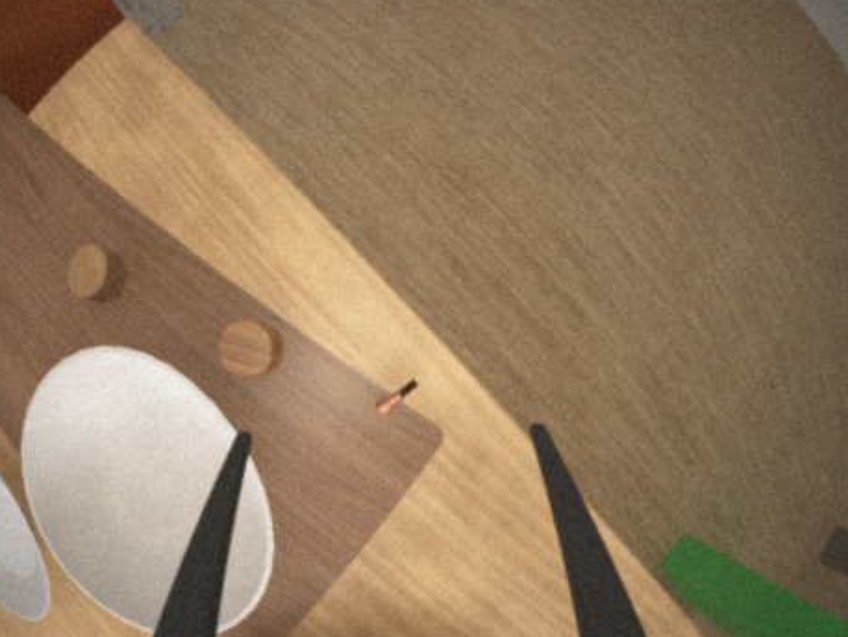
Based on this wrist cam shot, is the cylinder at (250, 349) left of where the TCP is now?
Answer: yep
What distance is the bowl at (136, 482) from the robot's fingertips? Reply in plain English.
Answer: It's 18.8 cm.
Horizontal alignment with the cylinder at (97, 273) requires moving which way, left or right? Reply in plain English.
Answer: I'm going with left.
